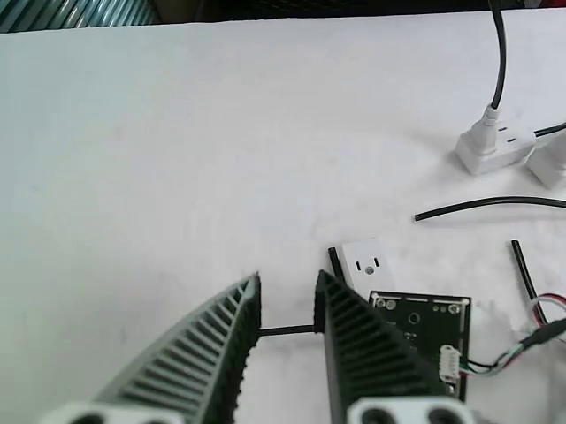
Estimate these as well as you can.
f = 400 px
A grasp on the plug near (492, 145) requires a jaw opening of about 44 mm.
